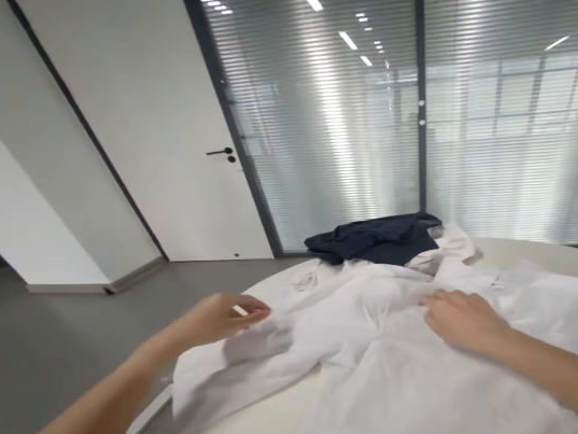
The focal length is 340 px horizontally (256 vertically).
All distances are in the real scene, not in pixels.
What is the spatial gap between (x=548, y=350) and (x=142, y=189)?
108.35 inches

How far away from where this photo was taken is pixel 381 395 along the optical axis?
309mm

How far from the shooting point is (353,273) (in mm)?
542

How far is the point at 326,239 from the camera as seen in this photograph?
68.2 cm

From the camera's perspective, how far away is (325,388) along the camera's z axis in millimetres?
348

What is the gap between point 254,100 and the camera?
88.68 inches

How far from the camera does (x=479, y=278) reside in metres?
0.517

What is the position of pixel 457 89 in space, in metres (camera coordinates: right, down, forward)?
(2.938, -2.901, 6.257)

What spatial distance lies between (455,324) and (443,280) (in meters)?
0.187

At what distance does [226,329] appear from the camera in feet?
1.300

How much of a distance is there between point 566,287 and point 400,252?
0.274 metres

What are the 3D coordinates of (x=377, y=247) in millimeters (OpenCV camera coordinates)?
(146, 64, 555)

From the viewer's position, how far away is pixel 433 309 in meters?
0.381

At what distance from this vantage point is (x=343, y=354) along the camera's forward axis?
0.381 m

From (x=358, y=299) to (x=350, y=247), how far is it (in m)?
0.140

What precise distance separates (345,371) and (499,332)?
0.630 feet

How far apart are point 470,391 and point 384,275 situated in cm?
25.7

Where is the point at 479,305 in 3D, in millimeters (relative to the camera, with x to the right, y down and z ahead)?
(226, 134, 357)
